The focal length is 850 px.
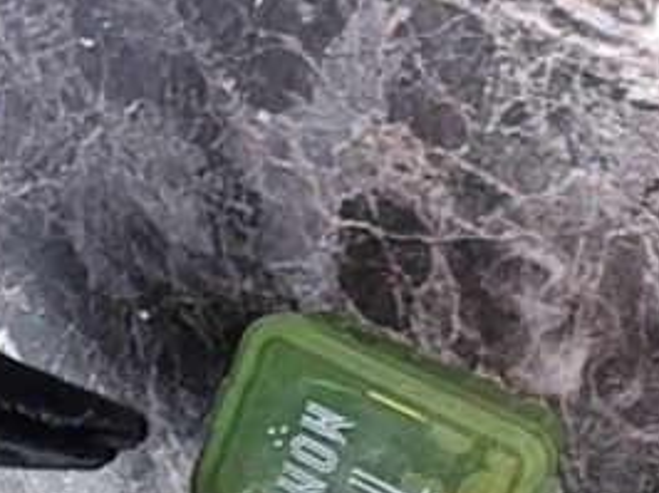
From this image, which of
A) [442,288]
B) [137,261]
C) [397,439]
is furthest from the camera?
[137,261]

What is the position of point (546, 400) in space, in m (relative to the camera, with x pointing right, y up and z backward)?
(0.029, -0.020, -0.111)

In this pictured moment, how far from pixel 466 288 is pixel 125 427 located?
49mm

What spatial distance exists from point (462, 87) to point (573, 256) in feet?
0.092

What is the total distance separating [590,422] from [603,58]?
4.8 centimetres

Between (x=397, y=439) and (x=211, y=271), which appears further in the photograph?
(x=211, y=271)

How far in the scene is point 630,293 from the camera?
107mm

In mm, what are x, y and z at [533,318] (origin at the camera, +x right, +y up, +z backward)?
(28, -10, -112)

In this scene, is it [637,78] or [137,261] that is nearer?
[637,78]

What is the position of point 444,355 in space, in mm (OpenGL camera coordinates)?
(16, -15, -117)

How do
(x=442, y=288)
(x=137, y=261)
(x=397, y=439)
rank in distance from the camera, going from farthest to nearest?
(x=137, y=261) → (x=442, y=288) → (x=397, y=439)

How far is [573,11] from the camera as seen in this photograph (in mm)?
111

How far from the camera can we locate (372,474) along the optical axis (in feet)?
0.308

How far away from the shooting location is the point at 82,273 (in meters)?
0.142

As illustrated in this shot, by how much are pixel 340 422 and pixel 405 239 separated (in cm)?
3.3

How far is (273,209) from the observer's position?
12.8cm

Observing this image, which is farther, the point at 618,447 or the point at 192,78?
the point at 192,78

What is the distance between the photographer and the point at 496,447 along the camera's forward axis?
0.089 meters

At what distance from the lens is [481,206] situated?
0.116m

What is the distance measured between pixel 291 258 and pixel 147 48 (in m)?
0.045

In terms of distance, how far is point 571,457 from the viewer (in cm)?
10.9

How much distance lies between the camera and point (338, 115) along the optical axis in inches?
4.92
